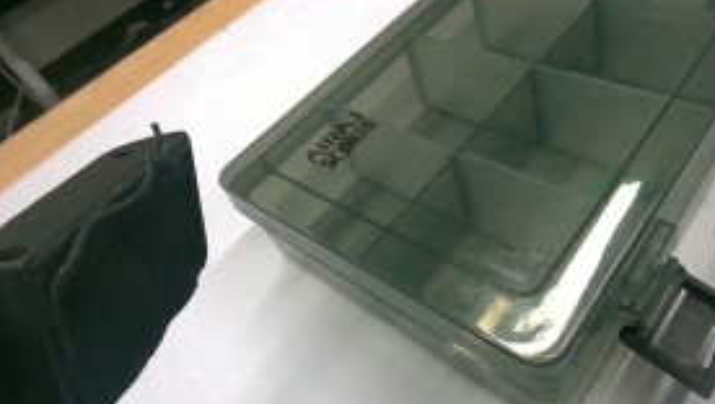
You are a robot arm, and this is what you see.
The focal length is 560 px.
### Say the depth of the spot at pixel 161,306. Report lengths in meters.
approx. 0.085 m

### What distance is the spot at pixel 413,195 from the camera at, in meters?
approx. 0.172 m

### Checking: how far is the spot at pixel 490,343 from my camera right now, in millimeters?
approx. 127 mm

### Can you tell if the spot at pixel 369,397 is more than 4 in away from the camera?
yes

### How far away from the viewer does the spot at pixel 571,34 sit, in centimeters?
approx. 20.4 cm

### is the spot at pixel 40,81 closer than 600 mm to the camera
no

